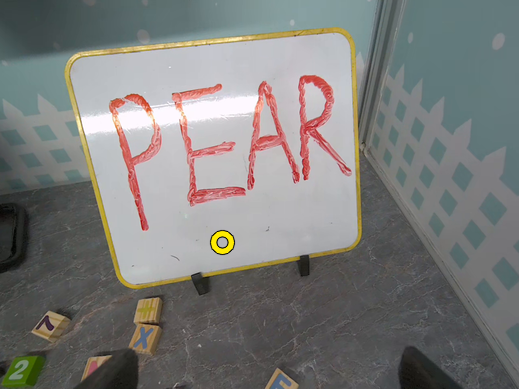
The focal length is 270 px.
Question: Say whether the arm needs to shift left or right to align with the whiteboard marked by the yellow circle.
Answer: Left

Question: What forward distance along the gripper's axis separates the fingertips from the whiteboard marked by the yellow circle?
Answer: ~26.4 cm

